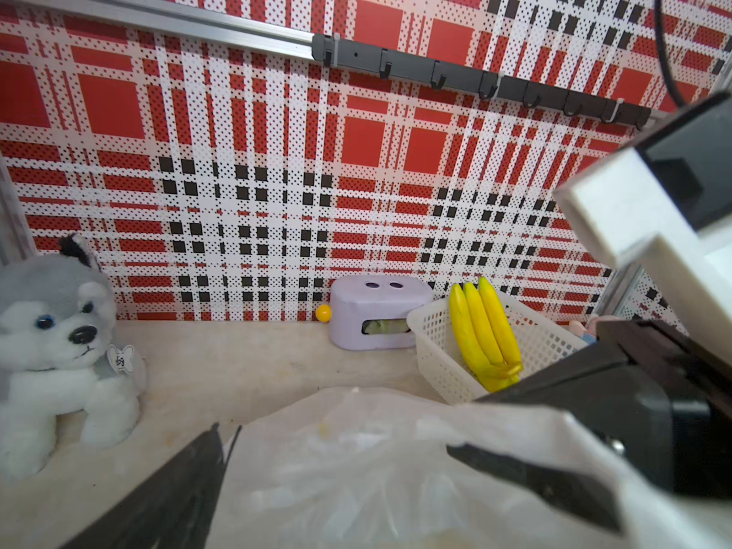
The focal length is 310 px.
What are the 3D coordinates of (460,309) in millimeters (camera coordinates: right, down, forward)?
(173, 59, 559)

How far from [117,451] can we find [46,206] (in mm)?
370

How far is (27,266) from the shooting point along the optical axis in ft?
1.002

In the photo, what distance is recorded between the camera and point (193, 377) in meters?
0.490

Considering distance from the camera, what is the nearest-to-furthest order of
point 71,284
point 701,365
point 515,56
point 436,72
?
1. point 701,365
2. point 71,284
3. point 436,72
4. point 515,56

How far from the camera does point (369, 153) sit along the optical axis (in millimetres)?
540

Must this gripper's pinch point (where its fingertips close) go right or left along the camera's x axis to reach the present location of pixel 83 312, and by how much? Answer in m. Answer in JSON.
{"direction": "left", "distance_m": 0.294}

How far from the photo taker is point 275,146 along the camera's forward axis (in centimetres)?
50.7

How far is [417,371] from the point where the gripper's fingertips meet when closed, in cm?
49.5

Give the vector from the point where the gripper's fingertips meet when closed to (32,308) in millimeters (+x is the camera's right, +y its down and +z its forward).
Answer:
(-313, -20, 198)

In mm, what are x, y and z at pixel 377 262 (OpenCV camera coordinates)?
(25, -24, 658)

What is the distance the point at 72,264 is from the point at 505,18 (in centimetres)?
65.3

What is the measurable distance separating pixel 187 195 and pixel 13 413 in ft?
1.080

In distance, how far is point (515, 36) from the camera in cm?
48.4

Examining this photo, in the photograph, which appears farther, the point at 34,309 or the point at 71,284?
the point at 71,284

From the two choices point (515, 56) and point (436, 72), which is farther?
point (515, 56)

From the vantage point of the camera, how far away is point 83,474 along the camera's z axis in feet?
1.169

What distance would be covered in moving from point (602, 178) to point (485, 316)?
1.638 feet

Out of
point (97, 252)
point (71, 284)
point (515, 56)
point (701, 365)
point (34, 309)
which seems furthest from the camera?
point (97, 252)

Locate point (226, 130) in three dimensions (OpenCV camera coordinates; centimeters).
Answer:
(-21.7, -21.1, 48.3)

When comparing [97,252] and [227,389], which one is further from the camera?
[97,252]

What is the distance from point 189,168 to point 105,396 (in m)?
0.324

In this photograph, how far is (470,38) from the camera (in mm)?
475

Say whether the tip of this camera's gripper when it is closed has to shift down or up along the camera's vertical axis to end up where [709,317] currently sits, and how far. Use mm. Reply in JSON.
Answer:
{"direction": "up", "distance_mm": 37}

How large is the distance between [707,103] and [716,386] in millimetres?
84

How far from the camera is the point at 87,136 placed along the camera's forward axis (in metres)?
0.452

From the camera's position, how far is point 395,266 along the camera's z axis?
0.671m
